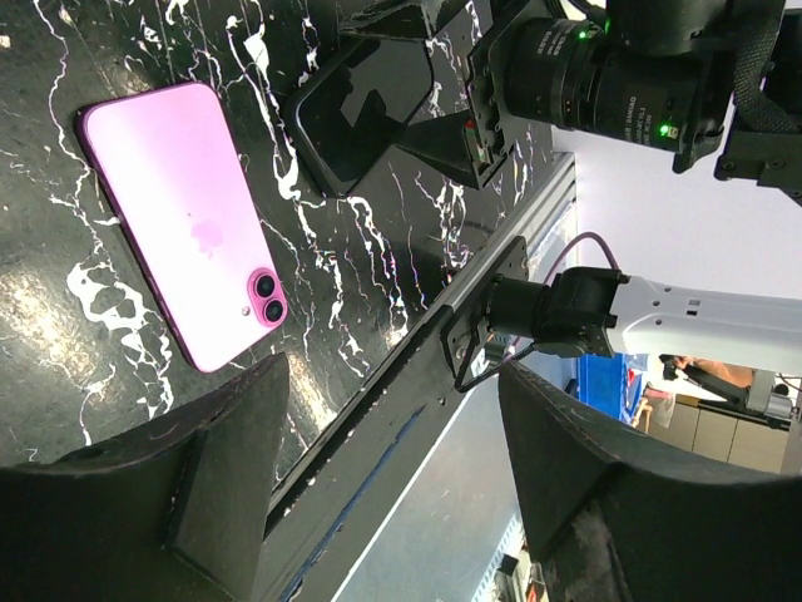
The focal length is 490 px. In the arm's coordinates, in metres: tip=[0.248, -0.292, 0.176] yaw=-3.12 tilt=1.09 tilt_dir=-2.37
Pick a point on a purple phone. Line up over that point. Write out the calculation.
Purple phone: pixel (159, 147)
Where the gripper would land: (130, 298)
Error right in the image ≈ 0.017 m
Error up in the image ≈ 0.073 m
Image right, in the arm's axes = (cos(yaw), sin(yaw)) = (cos(-3.12), sin(-3.12)) = (-1.000, -0.022)
Image up, in the arm's axes = (-sin(yaw), cos(yaw)) = (0.022, -1.000)
Move = error right · image right + error up · image up = 0.017 · (-1.000, -0.022) + 0.073 · (0.022, -1.000) = (-0.015, -0.073) m
New position = tip + move = (0.248, -0.292) + (-0.015, -0.073) = (0.233, -0.365) m
Length of the move = √((-0.015)² + (-0.073)²) = 0.075 m
Lined up already (within 0.02 m)? 0.075 ≥ 0.02, so no
